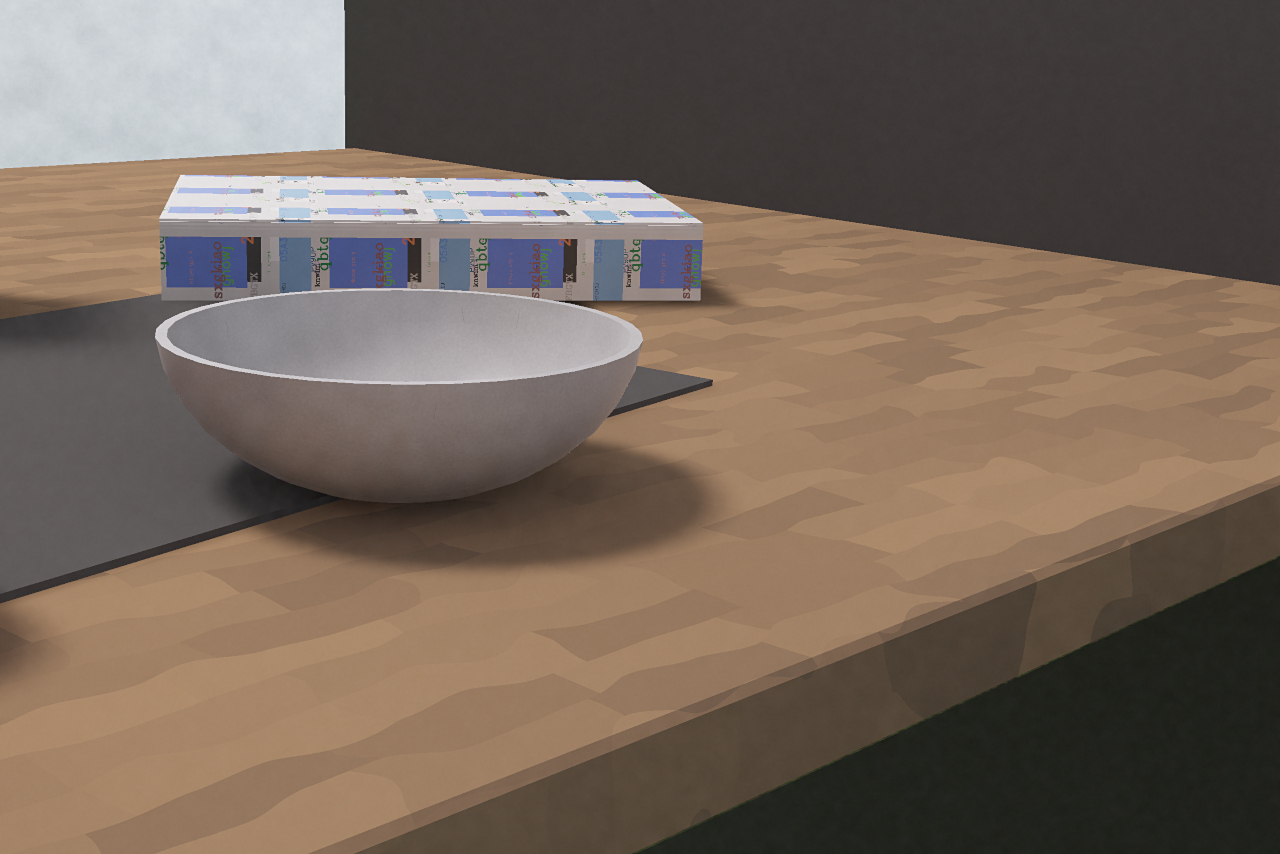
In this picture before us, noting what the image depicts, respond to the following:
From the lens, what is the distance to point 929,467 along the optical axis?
54.6cm

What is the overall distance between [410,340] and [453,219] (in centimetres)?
22.0

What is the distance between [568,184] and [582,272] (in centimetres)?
13.9

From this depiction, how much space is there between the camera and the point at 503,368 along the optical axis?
0.55 metres

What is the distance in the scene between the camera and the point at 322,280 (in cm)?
76.3

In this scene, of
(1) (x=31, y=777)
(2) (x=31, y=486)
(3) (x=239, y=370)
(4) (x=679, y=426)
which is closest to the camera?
(1) (x=31, y=777)

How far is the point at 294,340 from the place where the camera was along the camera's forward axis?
0.55 metres

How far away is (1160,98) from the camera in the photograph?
3.059ft

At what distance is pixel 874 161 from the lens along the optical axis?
41.86 inches

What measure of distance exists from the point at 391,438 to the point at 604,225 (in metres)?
0.35

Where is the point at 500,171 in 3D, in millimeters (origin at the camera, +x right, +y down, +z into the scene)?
(-98, -180, 1280)

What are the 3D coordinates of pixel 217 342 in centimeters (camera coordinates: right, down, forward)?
(-12.2, -2.4, 52.6)

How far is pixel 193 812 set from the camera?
311 millimetres

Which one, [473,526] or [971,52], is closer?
[473,526]

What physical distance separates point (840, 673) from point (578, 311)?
7.15 inches

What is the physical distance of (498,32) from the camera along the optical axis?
49.96 inches

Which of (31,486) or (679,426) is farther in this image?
(679,426)

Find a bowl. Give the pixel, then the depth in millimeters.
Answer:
(398, 419), 442 millimeters
